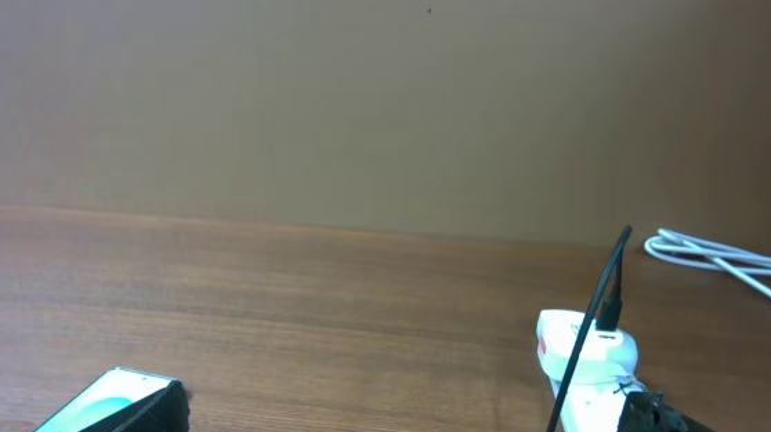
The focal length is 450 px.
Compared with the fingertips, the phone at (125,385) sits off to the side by 0.21 m left.
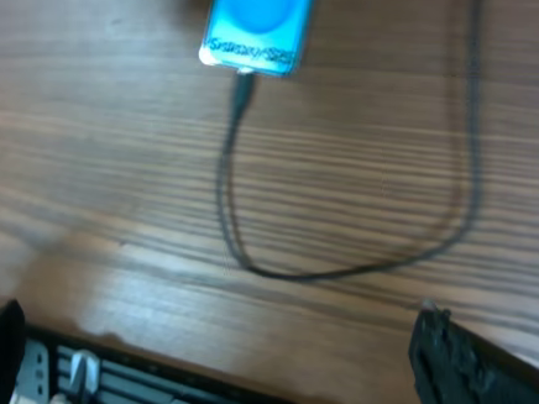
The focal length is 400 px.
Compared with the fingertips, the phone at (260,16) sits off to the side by 0.03 m right.
